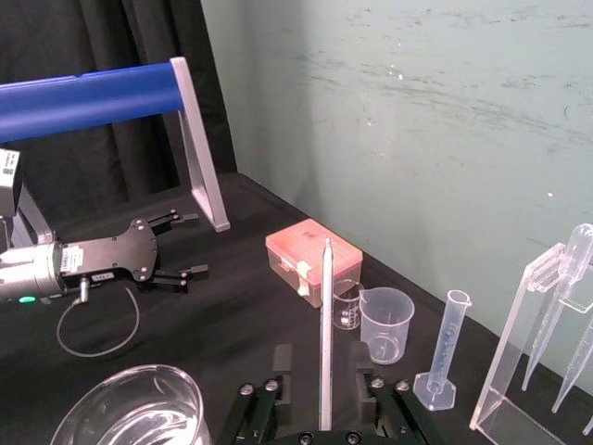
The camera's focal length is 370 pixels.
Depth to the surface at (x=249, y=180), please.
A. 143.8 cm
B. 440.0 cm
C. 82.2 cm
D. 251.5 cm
C. 82.2 cm
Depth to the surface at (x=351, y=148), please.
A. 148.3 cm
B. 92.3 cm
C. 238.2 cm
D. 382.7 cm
B. 92.3 cm
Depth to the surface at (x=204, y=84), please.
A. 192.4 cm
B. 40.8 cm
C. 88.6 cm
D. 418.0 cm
C. 88.6 cm
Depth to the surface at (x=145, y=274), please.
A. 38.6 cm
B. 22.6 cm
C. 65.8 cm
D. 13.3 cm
A. 38.6 cm
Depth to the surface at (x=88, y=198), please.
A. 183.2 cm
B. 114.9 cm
B. 114.9 cm
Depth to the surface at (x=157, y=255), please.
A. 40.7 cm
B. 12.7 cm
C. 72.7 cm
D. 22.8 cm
A. 40.7 cm
